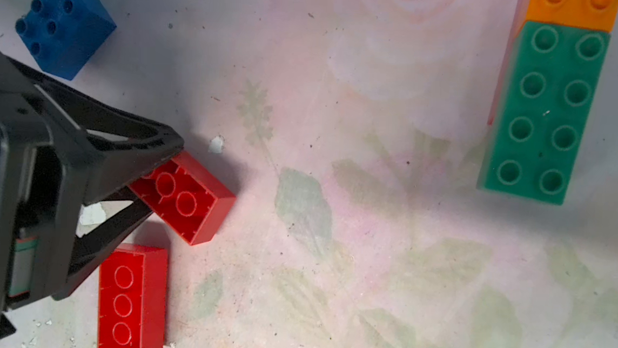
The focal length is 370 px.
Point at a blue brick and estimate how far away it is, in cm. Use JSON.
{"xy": [67, 24], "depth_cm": 21.5}
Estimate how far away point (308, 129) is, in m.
0.209
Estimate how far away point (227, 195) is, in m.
0.210
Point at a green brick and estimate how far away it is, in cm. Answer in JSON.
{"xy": [557, 56], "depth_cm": 14.4}
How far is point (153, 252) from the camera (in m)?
0.216
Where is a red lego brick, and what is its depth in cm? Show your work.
Pixel: (132, 272)
Edge pixels: (99, 303), (166, 306)
Apparent size = √((166 − 99)² + (306 − 303)²) = 67 px
Actual size ≈ 3.8 cm
Depth = focal length × actual size / apparent size = 370 × 3.8 / 67 = 21.0 cm
